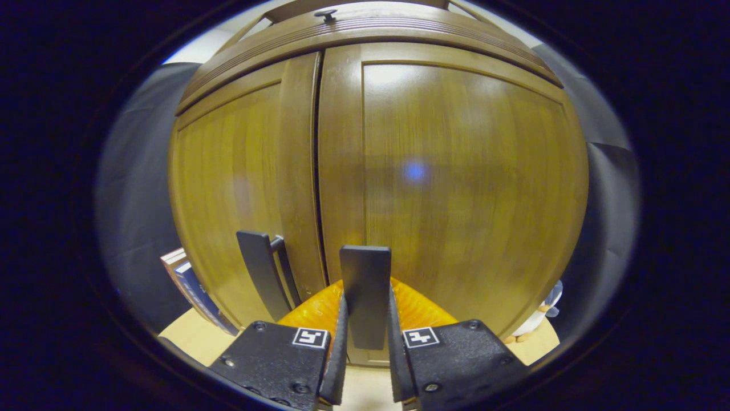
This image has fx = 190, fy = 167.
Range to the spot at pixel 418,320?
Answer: 8.0 cm
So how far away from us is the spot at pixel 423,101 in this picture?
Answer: 10.4 cm
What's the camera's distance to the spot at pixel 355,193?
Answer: 12.7 cm
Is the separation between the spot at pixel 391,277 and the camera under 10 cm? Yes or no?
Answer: no
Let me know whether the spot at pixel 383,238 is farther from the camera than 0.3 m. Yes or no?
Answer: no
